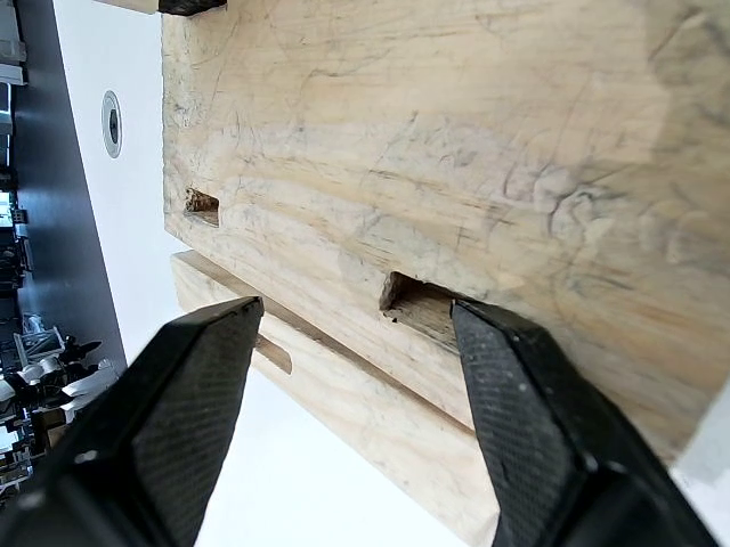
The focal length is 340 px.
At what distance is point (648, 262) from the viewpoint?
66mm

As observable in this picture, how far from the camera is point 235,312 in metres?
0.086

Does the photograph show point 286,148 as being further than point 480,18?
Yes

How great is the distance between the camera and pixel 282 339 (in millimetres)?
147

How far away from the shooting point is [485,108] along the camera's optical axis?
0.082 metres

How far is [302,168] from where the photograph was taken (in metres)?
0.119

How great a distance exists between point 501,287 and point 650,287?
0.092 ft

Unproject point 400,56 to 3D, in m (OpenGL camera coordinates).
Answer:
(0.009, 0.063, -0.092)

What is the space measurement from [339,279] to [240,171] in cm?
6.9

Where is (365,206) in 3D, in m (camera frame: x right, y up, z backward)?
(0.000, 0.026, -0.105)

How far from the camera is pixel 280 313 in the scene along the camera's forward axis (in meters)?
0.147

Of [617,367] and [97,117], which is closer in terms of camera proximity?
[617,367]

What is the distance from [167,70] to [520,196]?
0.193m

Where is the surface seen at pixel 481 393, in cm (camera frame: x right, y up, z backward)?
(2.7, -2.4, -8.0)

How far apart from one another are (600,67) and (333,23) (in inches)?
3.05

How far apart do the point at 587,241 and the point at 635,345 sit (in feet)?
0.075

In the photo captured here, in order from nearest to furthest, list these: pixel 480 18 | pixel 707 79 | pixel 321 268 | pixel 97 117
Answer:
pixel 707 79 → pixel 480 18 → pixel 321 268 → pixel 97 117

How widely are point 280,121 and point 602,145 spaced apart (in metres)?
0.101

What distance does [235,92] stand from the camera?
137 mm

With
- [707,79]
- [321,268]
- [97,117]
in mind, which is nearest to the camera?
[707,79]

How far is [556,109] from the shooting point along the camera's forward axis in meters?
0.073

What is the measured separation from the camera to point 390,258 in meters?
0.103

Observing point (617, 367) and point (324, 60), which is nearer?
point (617, 367)
